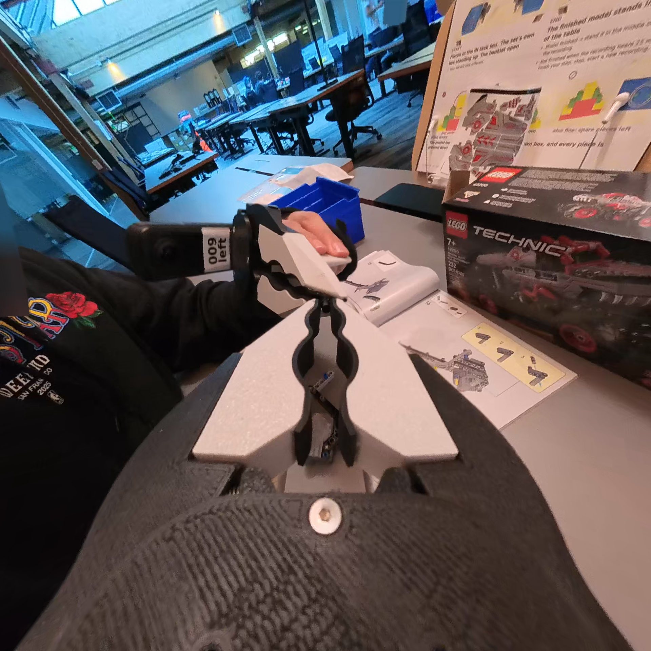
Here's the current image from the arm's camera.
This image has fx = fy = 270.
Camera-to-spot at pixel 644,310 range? 0.7 feet
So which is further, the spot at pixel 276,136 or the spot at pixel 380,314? the spot at pixel 276,136
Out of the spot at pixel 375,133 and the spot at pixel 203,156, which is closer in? the spot at pixel 203,156
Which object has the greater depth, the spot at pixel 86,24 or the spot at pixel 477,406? the spot at pixel 86,24
